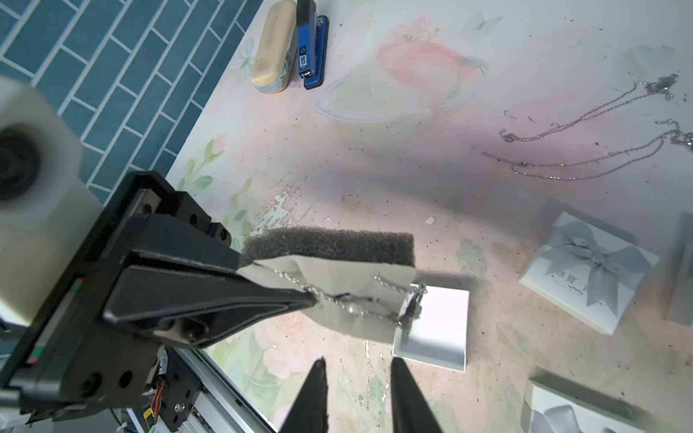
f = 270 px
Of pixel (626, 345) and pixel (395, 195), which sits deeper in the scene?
Pixel (395, 195).
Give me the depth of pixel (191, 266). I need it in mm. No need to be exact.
Approximately 108 mm.
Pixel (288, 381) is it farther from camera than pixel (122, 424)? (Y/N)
N.
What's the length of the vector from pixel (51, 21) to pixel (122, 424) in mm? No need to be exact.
Approximately 607 mm.
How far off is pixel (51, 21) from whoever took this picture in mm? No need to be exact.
Approximately 435 mm.
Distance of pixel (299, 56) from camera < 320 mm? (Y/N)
N.
